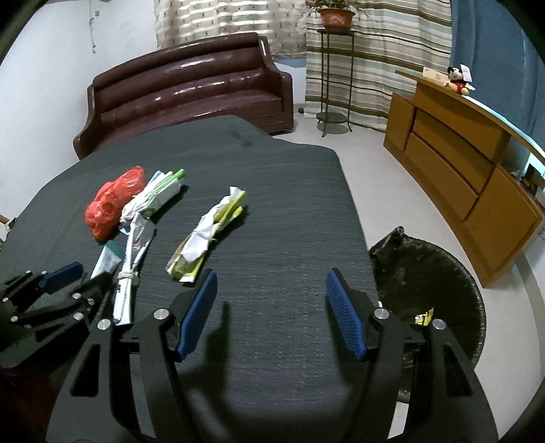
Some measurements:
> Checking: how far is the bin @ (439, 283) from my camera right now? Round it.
The bin @ (439, 283) sits about 24cm away.
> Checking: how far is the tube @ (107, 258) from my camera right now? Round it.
14cm, roughly.
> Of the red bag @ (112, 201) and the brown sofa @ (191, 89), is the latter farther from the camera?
Yes.
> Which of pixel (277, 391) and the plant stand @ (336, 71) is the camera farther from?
The plant stand @ (336, 71), I'd say.
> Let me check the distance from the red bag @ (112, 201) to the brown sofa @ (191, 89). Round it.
179cm or so.
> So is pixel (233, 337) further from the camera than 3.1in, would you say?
Yes.
